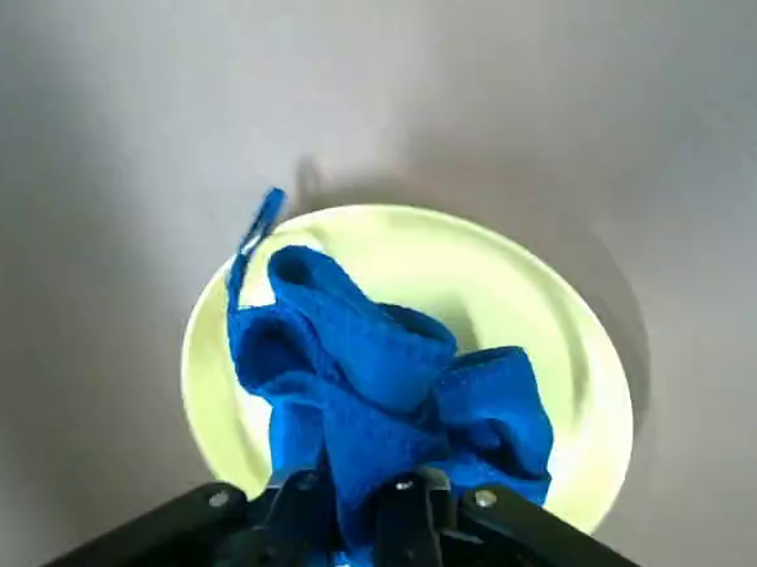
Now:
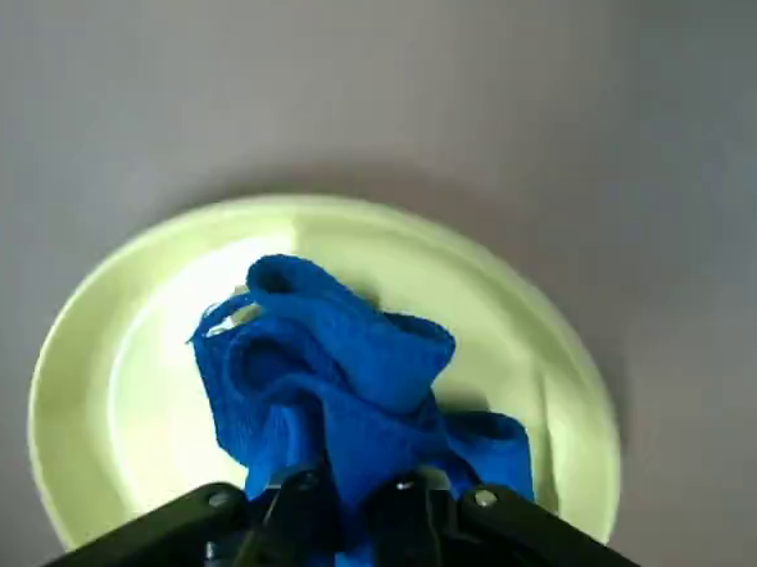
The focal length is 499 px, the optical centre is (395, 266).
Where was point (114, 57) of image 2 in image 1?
[244, 106]
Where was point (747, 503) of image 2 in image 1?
[734, 464]
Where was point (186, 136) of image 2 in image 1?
[293, 164]
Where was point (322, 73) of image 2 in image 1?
[395, 119]
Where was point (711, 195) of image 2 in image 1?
[703, 214]
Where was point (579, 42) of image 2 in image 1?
[594, 96]
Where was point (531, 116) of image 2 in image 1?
[556, 151]
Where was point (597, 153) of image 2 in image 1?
[608, 180]
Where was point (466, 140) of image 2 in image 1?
[504, 169]
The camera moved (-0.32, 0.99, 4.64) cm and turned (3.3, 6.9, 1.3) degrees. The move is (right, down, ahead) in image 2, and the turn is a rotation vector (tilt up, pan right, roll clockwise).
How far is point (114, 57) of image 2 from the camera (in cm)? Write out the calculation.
Match in image 1: (244, 106)
Lens distortion: small
With the camera's turn undone = (244, 106) rotated by (-3.3, -6.9, -1.3) degrees = (175, 135)
Shift in y = 135 - 57 = 78 px
Pixels from centre = 135 - 266 = -131 px
Depth = (focal length · move down - pixels from centre · move ahead) / shift = (499 · 0.99 - (-131) · 4.64) / 78 = (494.01 - (-607.84)) / 78 = 1101.85 / 78 = 14.1 cm
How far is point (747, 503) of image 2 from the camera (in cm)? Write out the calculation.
Match in image 1: (734, 464)
Lens distortion: small
With the camera's turn undone = (734, 464) rotated by (-3.3, -6.9, -1.3) degrees = (663, 476)
Shift in x = 663 - 747 = -84 px
Pixels from centre = 663 - 395 = 268 px
Depth = (focal length · move right - pixels from centre · move ahead) / shift = (499 · (-0.32) - 268 · 4.64) / (-84) = (-159.68 - 1243.52) / (-84) = -1403.2 / (-84) = 16.7 cm
